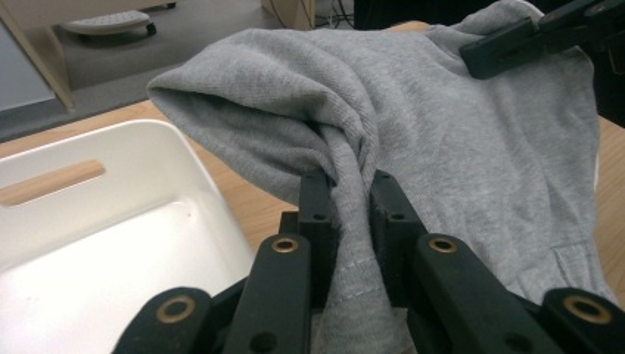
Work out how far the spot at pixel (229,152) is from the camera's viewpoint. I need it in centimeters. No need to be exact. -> 13 centimeters
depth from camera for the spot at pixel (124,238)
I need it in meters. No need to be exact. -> 0.29 meters
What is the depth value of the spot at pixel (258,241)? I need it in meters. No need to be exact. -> 0.29 meters
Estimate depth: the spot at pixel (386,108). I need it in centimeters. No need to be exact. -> 15 centimeters
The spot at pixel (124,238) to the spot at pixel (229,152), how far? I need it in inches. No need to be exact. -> 9 inches
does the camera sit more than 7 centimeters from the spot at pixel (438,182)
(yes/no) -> Yes
